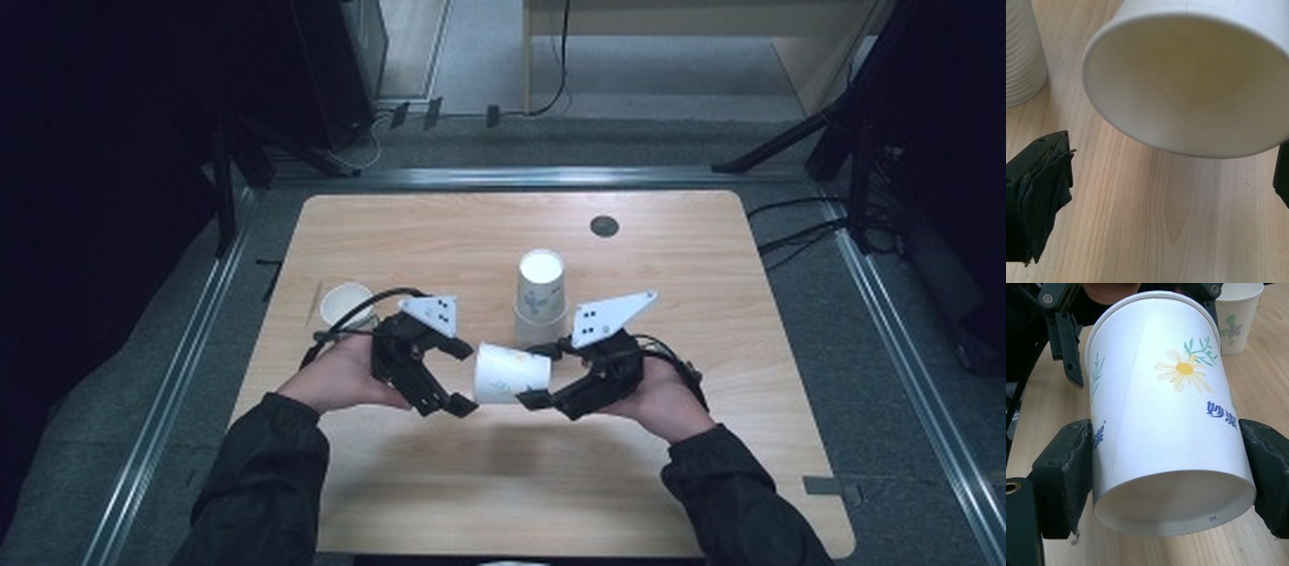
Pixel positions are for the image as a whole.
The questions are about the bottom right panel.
Next: overall length of the cup @ (1165,401).
A) 20cm
B) 9cm
C) 43cm
B) 9cm
will need to grip the cup @ (1165,401), how wide is it
A) 21cm
B) 5cm
C) 10cm
D) 43cm
B) 5cm
